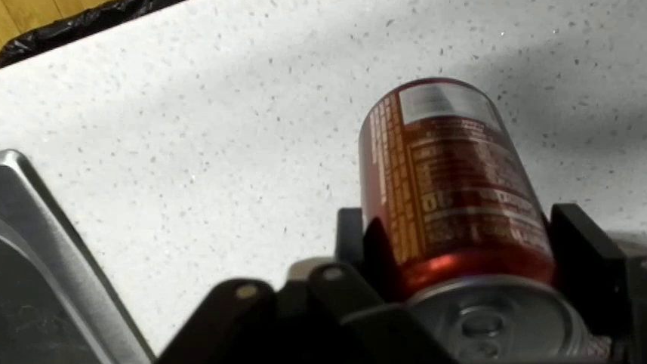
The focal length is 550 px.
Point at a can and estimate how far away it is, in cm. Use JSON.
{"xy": [451, 204], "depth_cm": 14.3}
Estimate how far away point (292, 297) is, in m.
0.122
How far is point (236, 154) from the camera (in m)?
0.309
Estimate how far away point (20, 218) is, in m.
0.347
